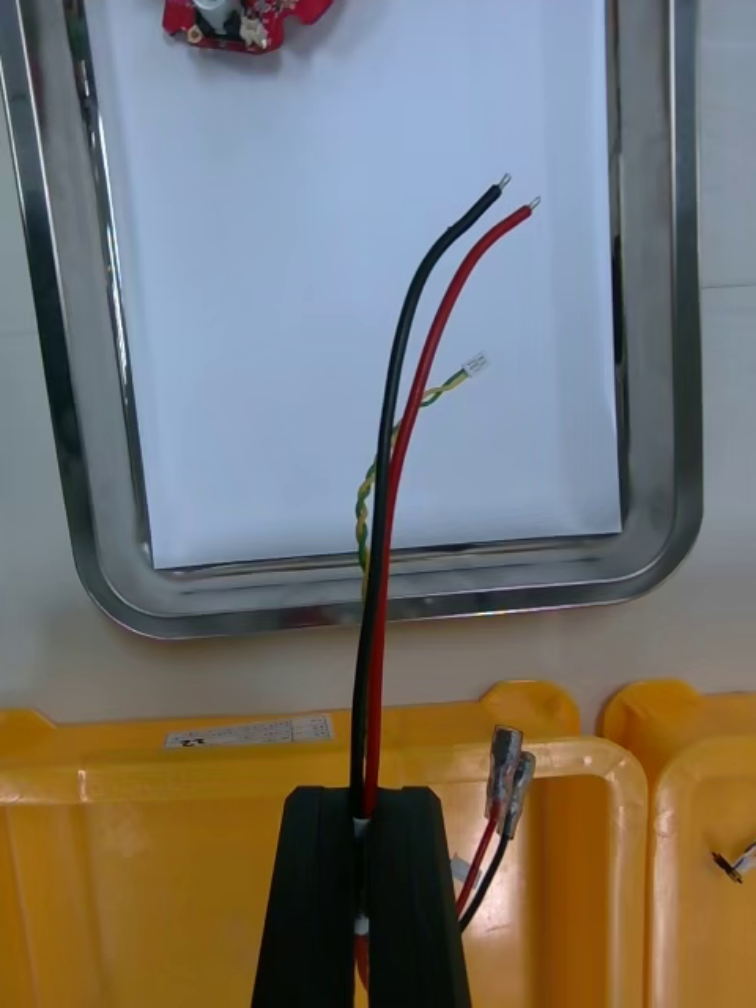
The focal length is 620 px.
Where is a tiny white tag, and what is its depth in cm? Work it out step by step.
Pixel: (318, 726)
Edges: (165, 737), (332, 727)
Apparent size = √((332 - 165)² + (737 - 727)²) = 167 px
Physical size ≈ 7.4 cm
Depth = focal length · physical size / apparent size = 620 · 7.4 / 167 = 27.5 cm
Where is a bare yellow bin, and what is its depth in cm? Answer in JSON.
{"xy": [109, 867], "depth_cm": 30.6}
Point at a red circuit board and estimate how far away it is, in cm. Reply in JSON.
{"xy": [259, 25], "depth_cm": 23.4}
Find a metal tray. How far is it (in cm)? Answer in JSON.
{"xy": [48, 85], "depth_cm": 23.2}
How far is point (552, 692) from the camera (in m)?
0.292
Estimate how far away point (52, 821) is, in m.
0.302
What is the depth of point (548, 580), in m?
0.258
